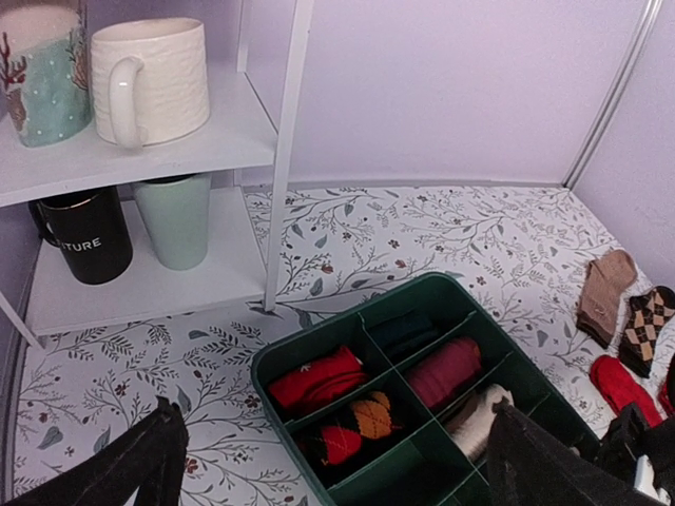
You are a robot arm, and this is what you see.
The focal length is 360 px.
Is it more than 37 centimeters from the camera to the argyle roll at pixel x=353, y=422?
no
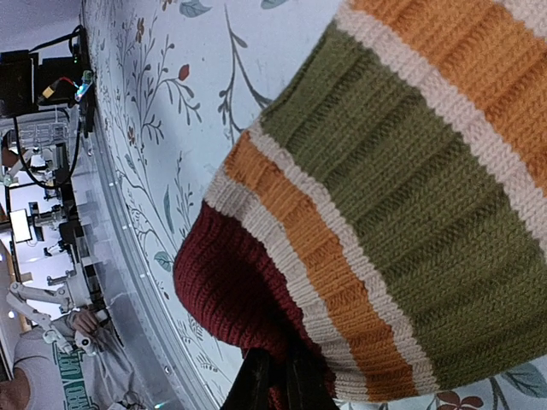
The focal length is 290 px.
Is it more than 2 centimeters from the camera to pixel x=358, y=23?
yes
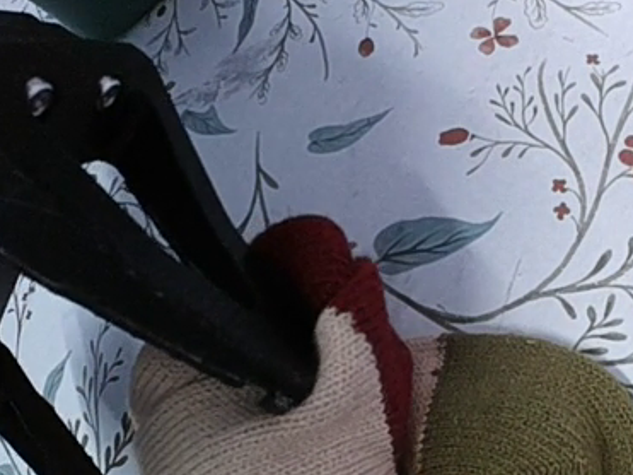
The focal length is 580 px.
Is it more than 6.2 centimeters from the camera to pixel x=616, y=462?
yes
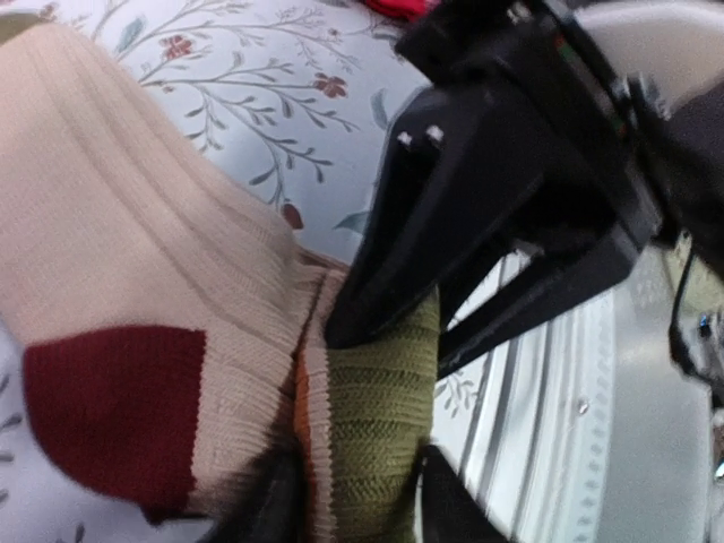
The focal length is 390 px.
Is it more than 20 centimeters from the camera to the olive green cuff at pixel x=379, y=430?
no
